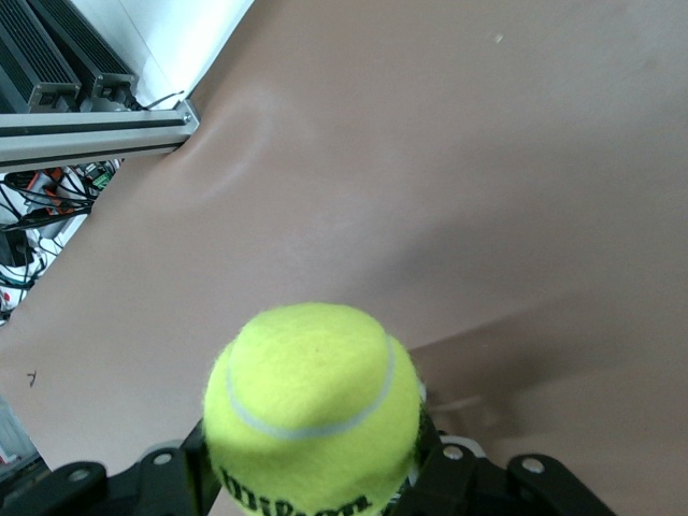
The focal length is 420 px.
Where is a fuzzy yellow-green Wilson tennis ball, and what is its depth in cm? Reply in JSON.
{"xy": [312, 403], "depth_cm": 11.1}
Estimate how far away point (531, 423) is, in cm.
44.7
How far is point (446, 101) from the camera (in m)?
0.386
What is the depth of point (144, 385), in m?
0.799
